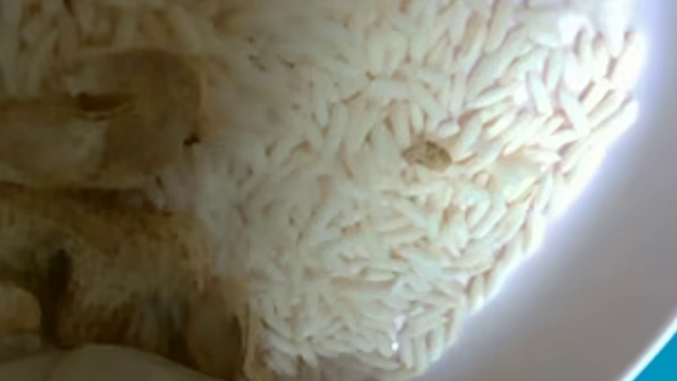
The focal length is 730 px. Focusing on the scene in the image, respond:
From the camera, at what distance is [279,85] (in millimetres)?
87

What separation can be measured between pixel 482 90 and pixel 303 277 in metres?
0.034

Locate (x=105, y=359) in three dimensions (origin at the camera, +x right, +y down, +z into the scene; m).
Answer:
(-0.030, 0.022, 0.089)

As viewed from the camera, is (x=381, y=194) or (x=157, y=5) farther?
(x=381, y=194)

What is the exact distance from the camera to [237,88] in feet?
0.275

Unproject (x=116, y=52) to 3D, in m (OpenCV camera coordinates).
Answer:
(-0.023, -0.015, 0.075)

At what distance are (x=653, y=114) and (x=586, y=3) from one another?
1.6 cm

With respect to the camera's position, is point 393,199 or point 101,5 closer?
point 101,5

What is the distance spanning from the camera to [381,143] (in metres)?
0.095

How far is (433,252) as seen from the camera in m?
0.104

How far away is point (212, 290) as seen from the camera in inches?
3.79

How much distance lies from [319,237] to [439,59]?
2.7 cm

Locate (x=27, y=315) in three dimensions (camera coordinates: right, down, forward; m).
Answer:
(-0.042, 0.017, 0.092)

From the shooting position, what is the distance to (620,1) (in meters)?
0.094

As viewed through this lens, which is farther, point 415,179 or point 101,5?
point 415,179

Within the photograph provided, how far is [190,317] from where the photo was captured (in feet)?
0.312

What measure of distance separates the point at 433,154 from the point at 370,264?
0.018 meters

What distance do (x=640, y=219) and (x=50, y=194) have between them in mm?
73

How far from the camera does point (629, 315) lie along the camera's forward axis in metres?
0.098

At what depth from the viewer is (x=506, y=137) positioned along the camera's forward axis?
9.9 cm
